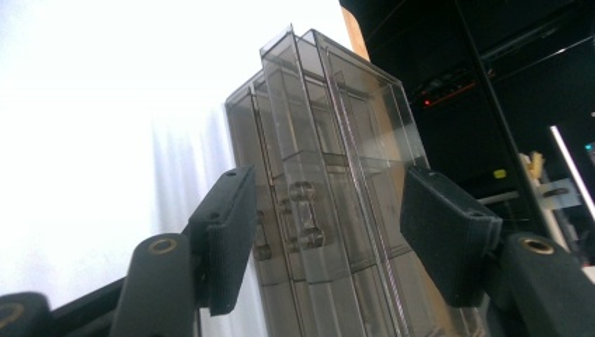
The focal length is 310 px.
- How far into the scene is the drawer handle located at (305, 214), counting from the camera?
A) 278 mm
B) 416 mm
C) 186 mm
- C) 186 mm
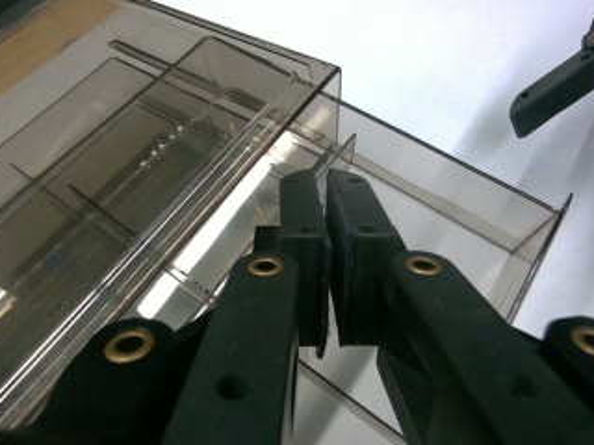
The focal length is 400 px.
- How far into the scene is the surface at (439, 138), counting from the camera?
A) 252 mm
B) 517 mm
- A) 252 mm
